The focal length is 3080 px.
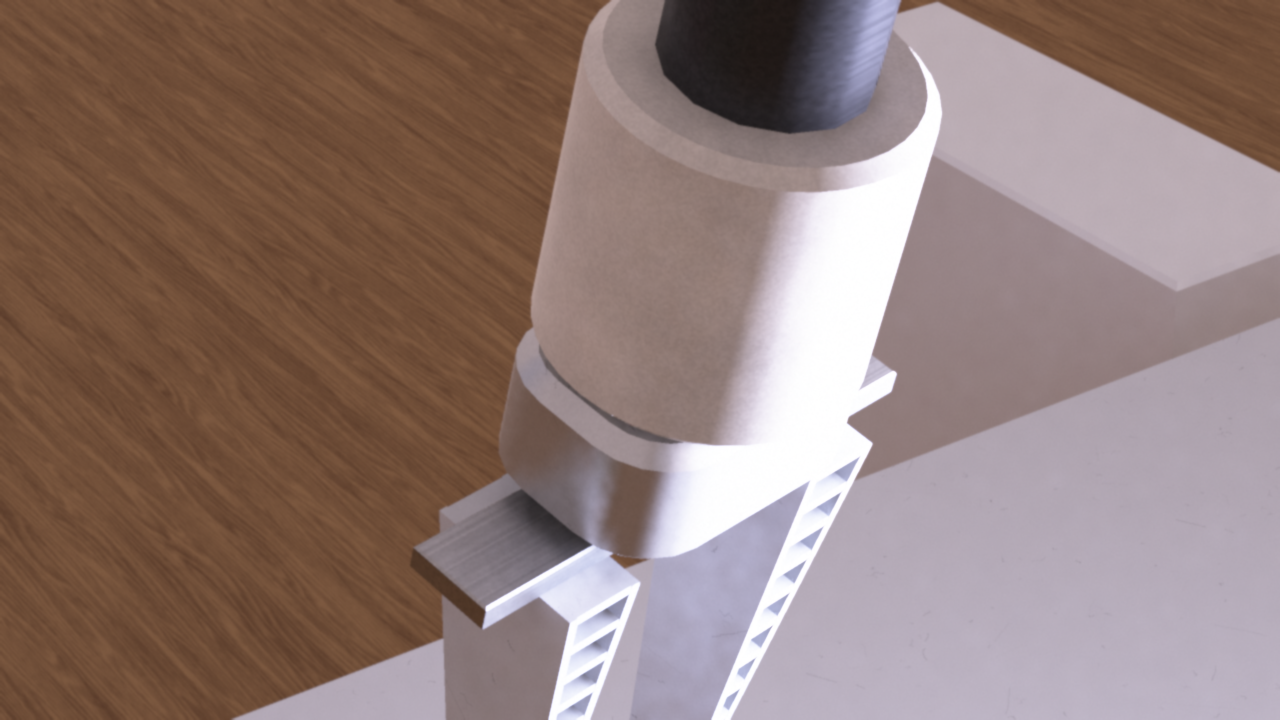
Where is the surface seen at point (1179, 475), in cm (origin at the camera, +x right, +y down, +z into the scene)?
(25.7, 5.5, 146.6)

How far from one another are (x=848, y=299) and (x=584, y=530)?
0.232 ft

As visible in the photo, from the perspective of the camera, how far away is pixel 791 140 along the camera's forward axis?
1.747ft

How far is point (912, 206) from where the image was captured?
55.3 centimetres

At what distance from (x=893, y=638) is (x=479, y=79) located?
2266 millimetres

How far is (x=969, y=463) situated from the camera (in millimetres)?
1480

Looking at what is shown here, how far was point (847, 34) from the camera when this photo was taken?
20.60 inches

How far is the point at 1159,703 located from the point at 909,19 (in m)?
1.026

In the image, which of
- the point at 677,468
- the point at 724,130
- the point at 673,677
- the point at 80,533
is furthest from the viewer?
the point at 80,533

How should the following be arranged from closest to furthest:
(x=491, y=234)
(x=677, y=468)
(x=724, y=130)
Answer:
1. (x=724, y=130)
2. (x=677, y=468)
3. (x=491, y=234)

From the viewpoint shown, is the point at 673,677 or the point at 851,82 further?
the point at 673,677

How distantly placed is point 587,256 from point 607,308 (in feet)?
0.033

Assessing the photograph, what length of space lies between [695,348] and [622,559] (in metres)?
2.120

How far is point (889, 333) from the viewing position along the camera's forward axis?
7.122 feet

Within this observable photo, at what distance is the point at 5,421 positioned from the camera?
2.897m

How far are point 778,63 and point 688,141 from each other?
0.020 m

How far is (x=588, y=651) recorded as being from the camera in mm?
602

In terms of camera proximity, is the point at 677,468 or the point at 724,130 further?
the point at 677,468

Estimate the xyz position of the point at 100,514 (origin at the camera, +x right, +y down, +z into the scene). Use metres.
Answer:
(-0.482, 0.138, 2.748)

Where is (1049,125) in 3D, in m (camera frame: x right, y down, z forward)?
(0.278, -0.159, 2.088)

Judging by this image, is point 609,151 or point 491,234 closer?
point 609,151

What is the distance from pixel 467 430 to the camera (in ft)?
9.385

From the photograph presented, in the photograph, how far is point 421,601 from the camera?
261.3cm
